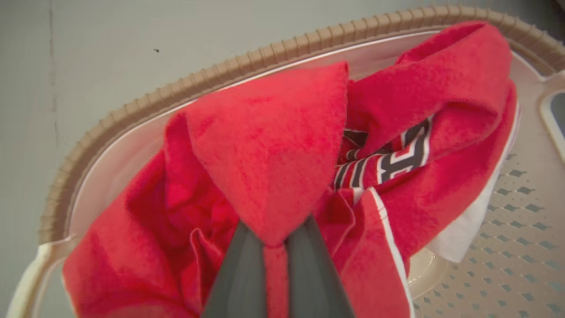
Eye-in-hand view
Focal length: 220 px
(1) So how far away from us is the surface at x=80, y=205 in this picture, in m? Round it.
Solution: 0.11
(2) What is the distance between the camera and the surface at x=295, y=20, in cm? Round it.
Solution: 31
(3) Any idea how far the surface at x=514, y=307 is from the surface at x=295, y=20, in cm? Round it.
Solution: 38
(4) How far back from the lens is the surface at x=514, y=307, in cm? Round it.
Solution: 14
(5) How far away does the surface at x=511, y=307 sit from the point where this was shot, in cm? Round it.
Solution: 15
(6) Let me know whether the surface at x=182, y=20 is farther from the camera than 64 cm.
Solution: No
